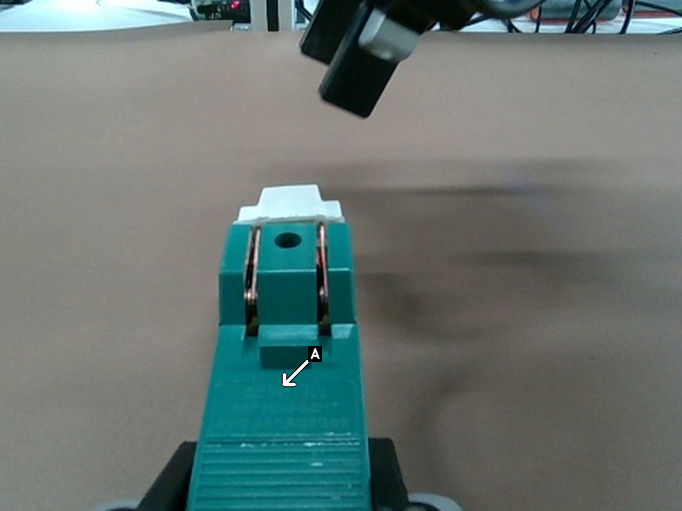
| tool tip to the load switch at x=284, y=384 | 3.4 cm |
